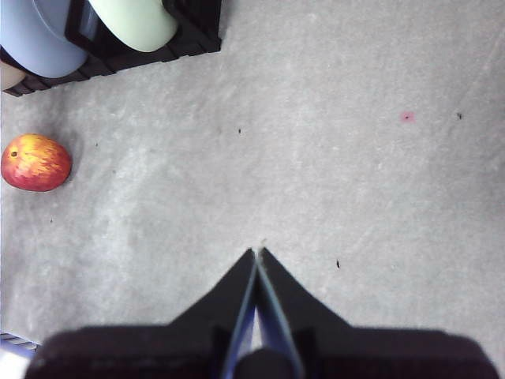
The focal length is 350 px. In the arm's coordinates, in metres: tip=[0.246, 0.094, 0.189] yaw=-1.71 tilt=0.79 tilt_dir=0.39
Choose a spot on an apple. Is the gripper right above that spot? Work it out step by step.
Apple: pixel (35, 162)
Going straight down, the gripper lands at: (356, 279)
Gap right in the picture ≈ -0.361 m
Gap up in the picture ≈ 0.137 m
Picture right, in the arm's axes = (cos(yaw), sin(yaw)) = (cos(-1.71), sin(-1.71)) = (-0.139, -0.990)
Picture up, in the arm's axes = (-sin(yaw), cos(yaw)) = (0.990, -0.139)
Move = gap right · picture right + gap up · picture up = -0.361 · (-0.139, -0.990) + 0.137 · (0.990, -0.139) = (0.186, 0.338) m
Goal = tip + move = (0.246, 0.094) + (0.186, 0.338) = (0.432, 0.432) m
Length of the move = √(0.186² + 0.338²) = 0.386 m
Lined up (within 0.02 m)? 0.386 ≥ 0.02, so no
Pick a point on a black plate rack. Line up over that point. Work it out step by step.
Black plate rack: pixel (197, 16)
Going straight down, the gripper lands at: (356, 279)
Gap right in the picture ≈ -0.129 m
Gap up in the picture ≈ 0.257 m
Picture right, in the arm's axes = (cos(yaw), sin(yaw)) = (cos(-1.71), sin(-1.71)) = (-0.139, -0.990)
Picture up, in the arm's axes = (-sin(yaw), cos(yaw)) = (0.990, -0.139)
Move = gap right · picture right + gap up · picture up = -0.129 · (-0.139, -0.990) + 0.257 · (0.990, -0.139) = (0.272, 0.092) m
Goal = tip + move = (0.246, 0.094) + (0.272, 0.092) = (0.518, 0.186) m
Length of the move = √(0.272² + 0.092²) = 0.287 m
Lined up before moving (within 0.02 m)? 0.287 ≥ 0.02, so no
